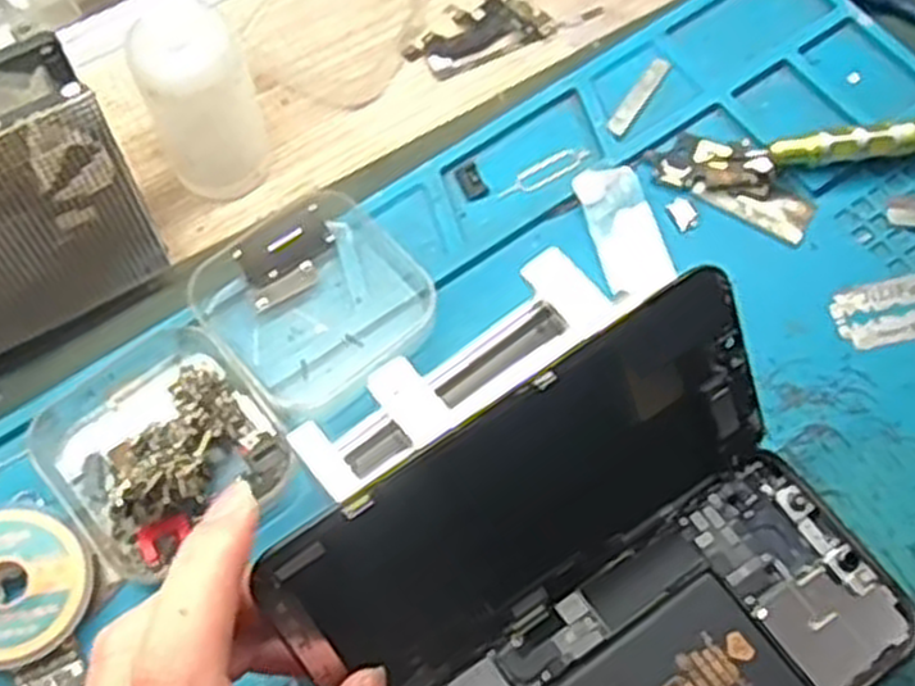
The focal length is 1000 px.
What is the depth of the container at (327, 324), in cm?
31.5
